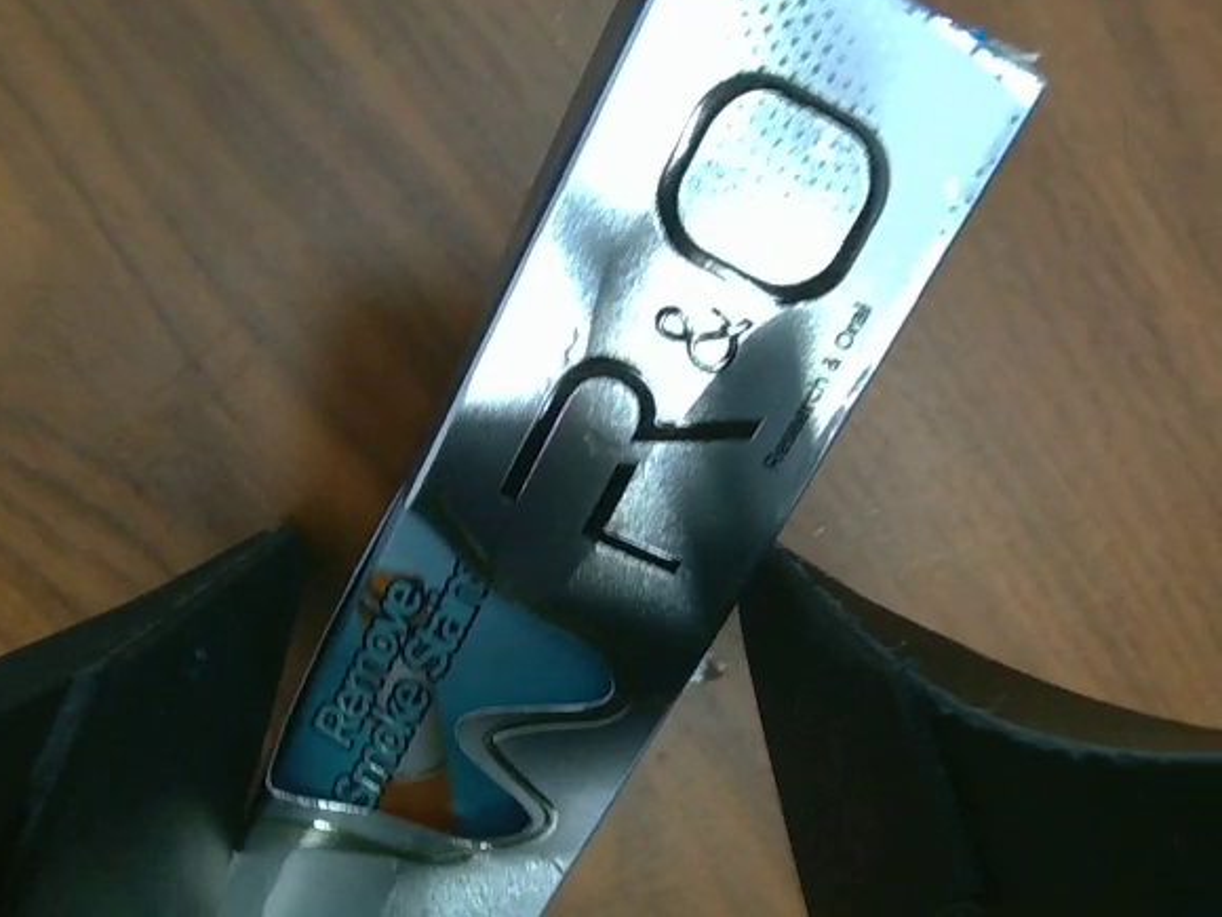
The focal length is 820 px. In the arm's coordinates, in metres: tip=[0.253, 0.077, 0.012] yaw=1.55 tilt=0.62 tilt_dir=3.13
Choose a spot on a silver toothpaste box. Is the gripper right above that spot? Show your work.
Silver toothpaste box: at (784, 138)
Going straight down, the gripper lands at: (515, 553)
Offset right in the image ≈ 0.034 m
Offset up in the image ≈ 0.068 m
Image right, in the arm's axes = (cos(yaw), sin(yaw)) = (cos(1.55), sin(1.55)) = (0.021, 1.000)
Image up, in the arm's axes = (-sin(yaw), cos(yaw)) = (-1.000, 0.021)
Move = offset right × image right + offset up × image up = 0.034 × (0.021, 1.000) + 0.068 × (-1.000, 0.021) = (-0.067, 0.035) m
New position = tip + move = (0.253, 0.077) + (-0.067, 0.035) = (0.186, 0.112) m
Length of the move = √((-0.067)² + 0.035²) = 0.076 m
Lined up (within 0.02 m)? 0.076 ≥ 0.02, so no
